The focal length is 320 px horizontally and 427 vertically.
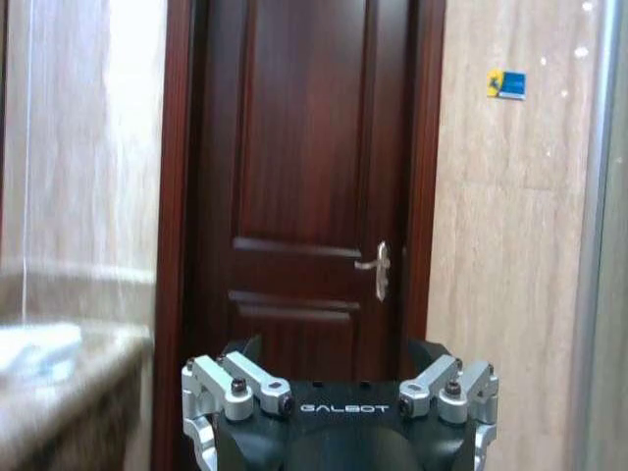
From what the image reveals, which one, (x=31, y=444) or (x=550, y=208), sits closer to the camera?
(x=31, y=444)

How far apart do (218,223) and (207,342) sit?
29.8 centimetres

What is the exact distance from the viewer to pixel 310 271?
1076mm

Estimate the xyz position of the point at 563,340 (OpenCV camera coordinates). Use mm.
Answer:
(820, 256, 1055)

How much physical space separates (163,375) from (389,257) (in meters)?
0.752

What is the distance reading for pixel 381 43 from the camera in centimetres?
107.6

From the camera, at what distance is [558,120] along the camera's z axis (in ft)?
3.384

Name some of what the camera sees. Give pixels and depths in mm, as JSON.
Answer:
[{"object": "blurred white towel", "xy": [34, 347], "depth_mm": 644}]

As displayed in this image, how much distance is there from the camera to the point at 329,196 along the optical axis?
107.8 centimetres

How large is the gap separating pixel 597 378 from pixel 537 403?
0.178 metres

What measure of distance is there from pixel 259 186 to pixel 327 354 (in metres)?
0.481

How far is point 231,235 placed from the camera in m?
1.054

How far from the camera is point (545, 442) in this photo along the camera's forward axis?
3.490 ft

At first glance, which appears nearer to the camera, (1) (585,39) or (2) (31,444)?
(2) (31,444)

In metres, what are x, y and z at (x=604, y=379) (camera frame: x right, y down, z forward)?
(0.880, 0.326, 0.972)

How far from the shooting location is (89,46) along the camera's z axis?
3.081 ft

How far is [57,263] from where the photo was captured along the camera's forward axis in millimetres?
921
